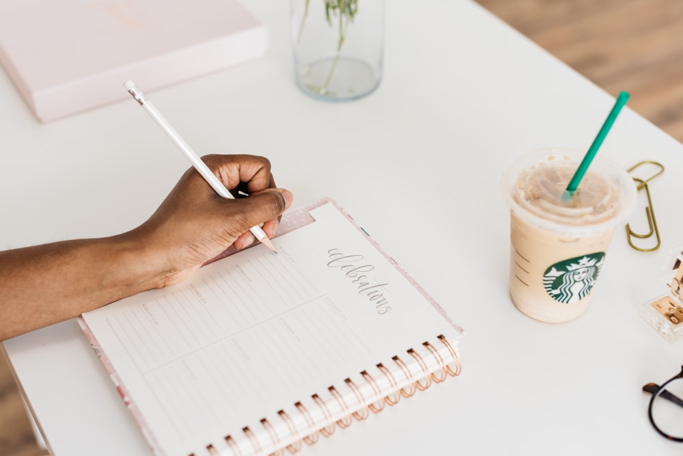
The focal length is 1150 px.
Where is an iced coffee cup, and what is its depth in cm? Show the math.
Location: (561, 230)
Endpoints: (542, 320), (578, 150)
Apparent span = sqrt((578 - 542)**2 + (320 - 150)**2) = 174 px
Real span ~ 12.4 cm
Distance from the camera = focal length * real span / apparent span = 1150 * 12.4 / 174 = 82.0 cm
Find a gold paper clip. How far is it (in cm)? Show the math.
Location: (647, 209)
Endpoints: (644, 251), (648, 161)
Apparent span = sqrt((648 - 644)**2 + (251 - 161)**2) = 90 px
Real span ~ 7.4 cm
Distance from the camera = focal length * real span / apparent span = 1150 * 7.4 / 90 = 94.6 cm
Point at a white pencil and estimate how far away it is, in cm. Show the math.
Location: (190, 154)
Endpoints: (126, 81), (275, 251)
Apparent span = sqrt((275 - 126)**2 + (251 - 81)**2) = 226 px
Real span ~ 17.4 cm
Distance from the camera = focal length * real span / apparent span = 1150 * 17.4 / 226 = 88.5 cm
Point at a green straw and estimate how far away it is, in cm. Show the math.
Location: (595, 145)
Endpoints: (563, 198), (625, 93)
Apparent span = sqrt((625 - 563)**2 + (198 - 93)**2) = 122 px
Real span ~ 8.4 cm
Distance from the camera = focal length * real span / apparent span = 1150 * 8.4 / 122 = 79.2 cm
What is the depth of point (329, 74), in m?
1.114
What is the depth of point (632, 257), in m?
0.919
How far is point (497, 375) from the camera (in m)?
0.836
